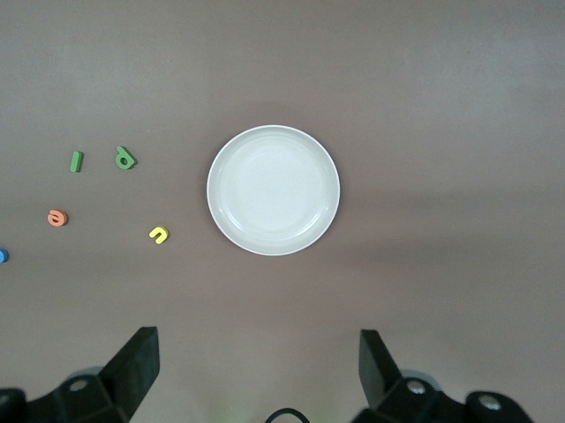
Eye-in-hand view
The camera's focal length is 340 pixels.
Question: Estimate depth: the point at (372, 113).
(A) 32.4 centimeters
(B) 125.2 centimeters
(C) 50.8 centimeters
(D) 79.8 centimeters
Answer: C

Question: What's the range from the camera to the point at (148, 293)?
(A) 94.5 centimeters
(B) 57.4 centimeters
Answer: B

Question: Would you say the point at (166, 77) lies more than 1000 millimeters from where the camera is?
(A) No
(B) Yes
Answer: A

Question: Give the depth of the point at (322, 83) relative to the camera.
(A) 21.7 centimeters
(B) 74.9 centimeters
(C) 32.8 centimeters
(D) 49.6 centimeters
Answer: D

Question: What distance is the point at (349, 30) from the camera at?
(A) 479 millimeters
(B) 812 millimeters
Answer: A

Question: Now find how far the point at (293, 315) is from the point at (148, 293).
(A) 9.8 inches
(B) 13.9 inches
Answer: A

